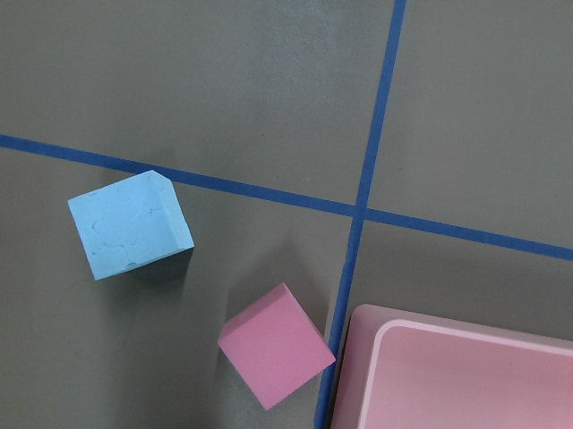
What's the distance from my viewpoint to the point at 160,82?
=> 14 in
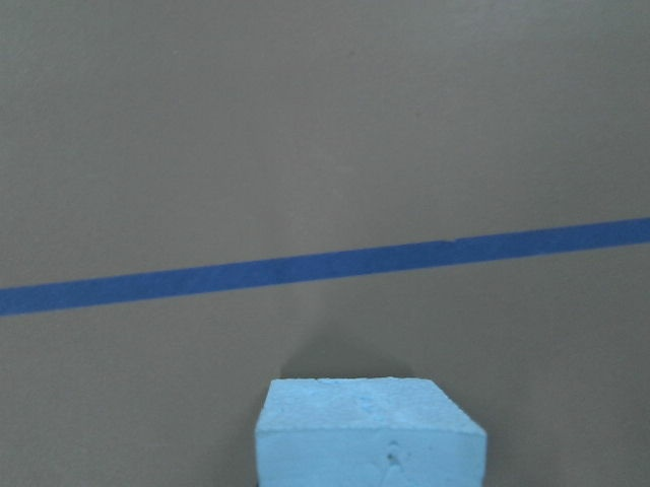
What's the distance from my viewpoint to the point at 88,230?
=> 7 in
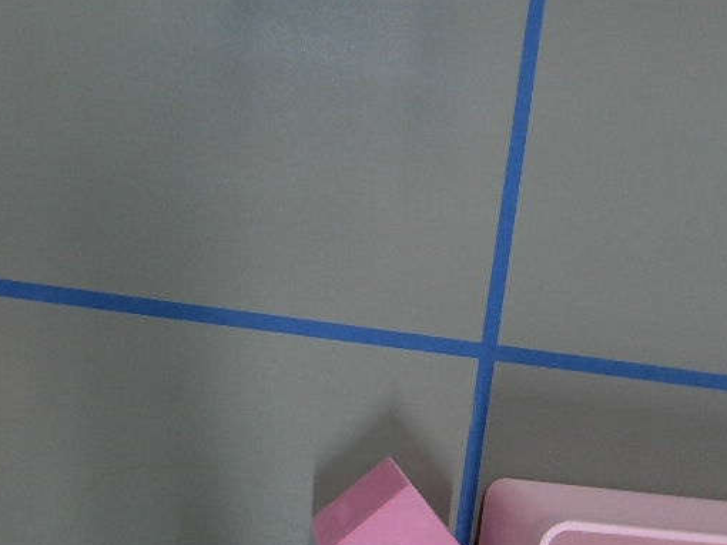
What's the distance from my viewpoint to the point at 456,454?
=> 16 in
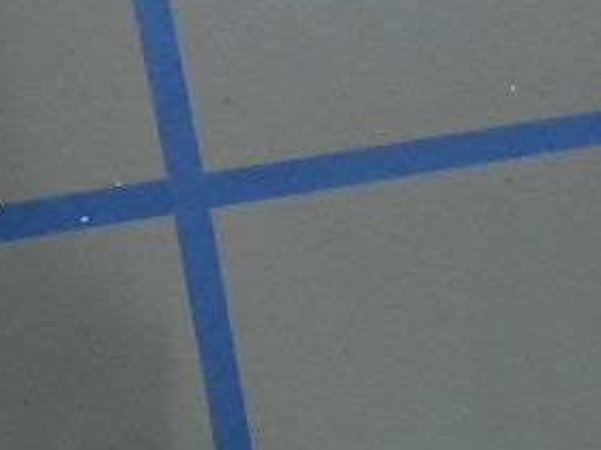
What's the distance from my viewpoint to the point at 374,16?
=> 11 in
